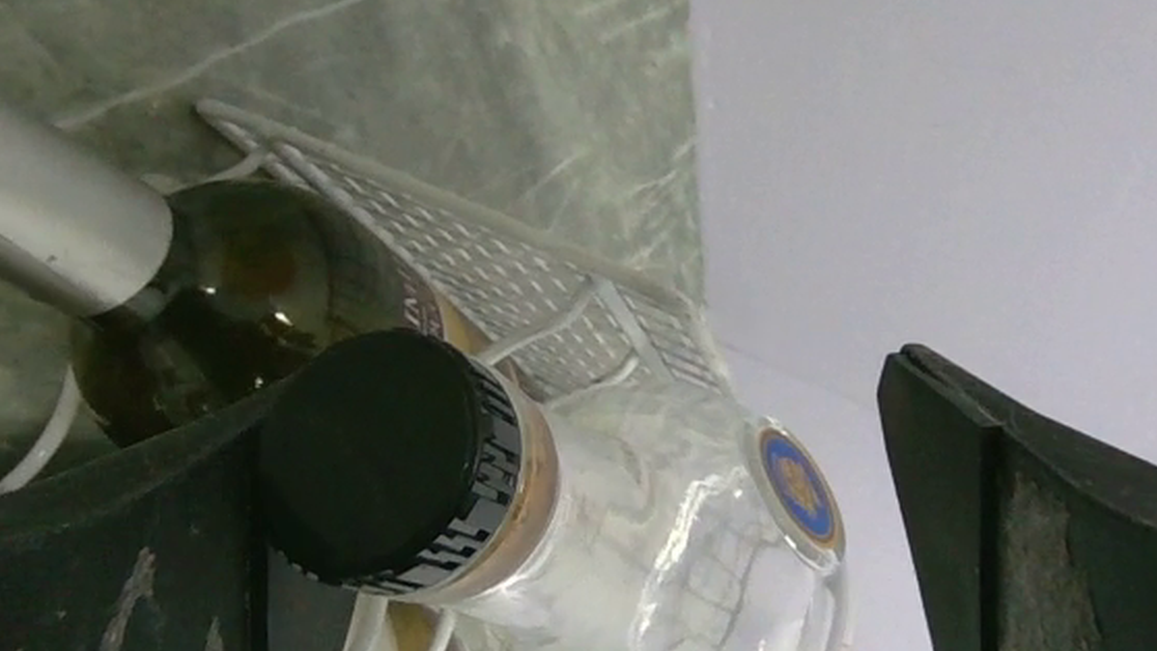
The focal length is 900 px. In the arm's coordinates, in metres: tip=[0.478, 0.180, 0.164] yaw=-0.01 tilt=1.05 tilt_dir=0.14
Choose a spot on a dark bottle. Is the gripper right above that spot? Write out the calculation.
Dark bottle: pixel (216, 278)
Where the gripper would land: (75, 97)
Offset right in the image: about -0.015 m, after correcting for the viewing angle (in raw pixels, the point is right of the landing spot)
Offset up in the image: about -0.016 m
Image right, in the arm's axes = (cos(yaw), sin(yaw)) = (cos(-0.01), sin(-0.01)) = (1.000, -0.010)
Image up, in the arm's axes = (-sin(yaw), cos(yaw)) = (0.010, 1.000)
Move = offset right * image right + offset up * image up = -0.015 * (1.000, -0.010) + (-0.016) * (0.010, 1.000) = (-0.015, -0.016) m
Goal = tip + move = (0.478, 0.180) + (-0.015, -0.016) = (0.463, 0.164) m
Length of the move = sqrt((-0.015)^2 + (-0.016)^2) = 0.022 m
Lined up (within 0.02 m)? 0.022 >= 0.02, so no
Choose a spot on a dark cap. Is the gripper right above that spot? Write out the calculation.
Dark cap: pixel (386, 444)
Where the gripper would land: (75, 97)
Offset right in the image: about -0.047 m, after correcting for the viewing angle (in raw pixels, the point is right of the landing spot)
Offset up in the image: about 0.032 m, after correcting for the viewing angle (in raw pixels, the point is below the landing spot)
Image right, in the arm's axes = (cos(yaw), sin(yaw)) = (cos(-0.01), sin(-0.01)) = (1.000, -0.010)
Image up, in the arm's axes = (-sin(yaw), cos(yaw)) = (0.010, 1.000)
Move = offset right * image right + offset up * image up = -0.047 * (1.000, -0.010) + 0.032 * (0.010, 1.000) = (-0.047, 0.032) m
Goal = tip + move = (0.478, 0.180) + (-0.047, 0.032) = (0.431, 0.212) m
Length of the move = sqrt((-0.047)^2 + 0.032^2) = 0.057 m
Lined up (within 0.02 m)? 0.057 >= 0.02, so no
